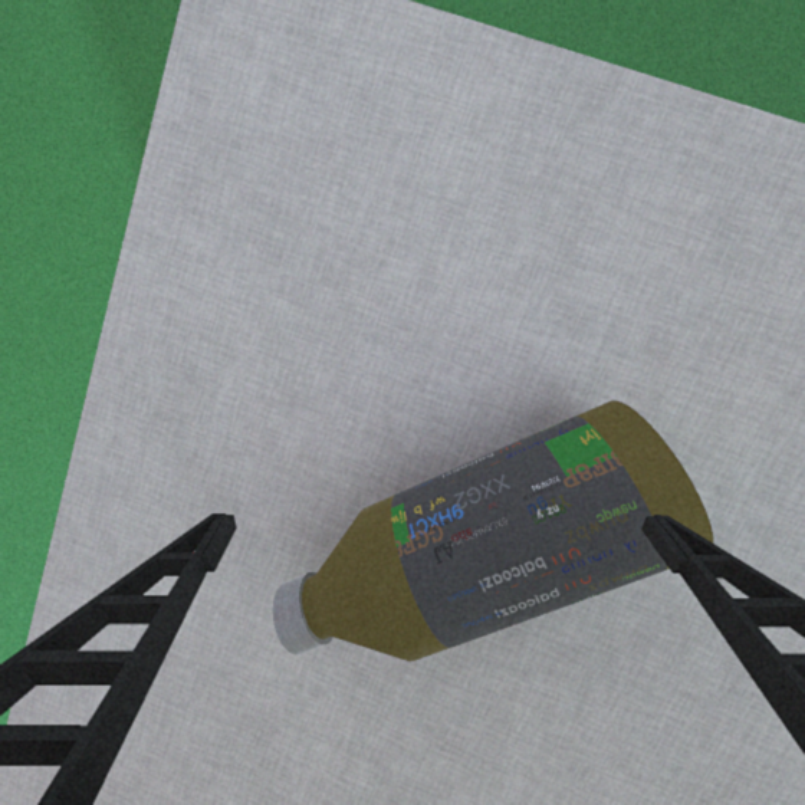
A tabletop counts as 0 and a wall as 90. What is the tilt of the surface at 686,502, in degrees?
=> 4°
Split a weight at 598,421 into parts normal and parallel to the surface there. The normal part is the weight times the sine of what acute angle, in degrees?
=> 16°
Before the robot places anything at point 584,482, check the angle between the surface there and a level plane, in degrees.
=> 35°
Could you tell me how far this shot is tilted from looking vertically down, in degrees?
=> 9°
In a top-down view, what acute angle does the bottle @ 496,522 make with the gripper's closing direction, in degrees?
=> 26°
